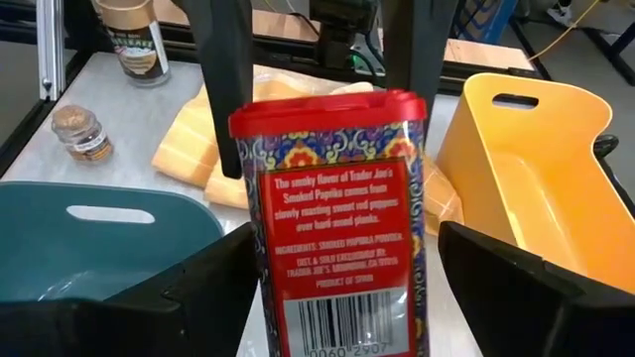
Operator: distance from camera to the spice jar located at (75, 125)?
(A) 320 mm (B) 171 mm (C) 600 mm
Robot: (A)
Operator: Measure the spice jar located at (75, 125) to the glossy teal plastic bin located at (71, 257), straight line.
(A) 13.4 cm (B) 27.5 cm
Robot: (A)
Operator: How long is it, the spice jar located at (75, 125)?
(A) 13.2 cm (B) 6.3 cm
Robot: (B)
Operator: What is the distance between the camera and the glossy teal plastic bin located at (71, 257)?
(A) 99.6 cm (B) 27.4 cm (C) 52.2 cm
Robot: (B)
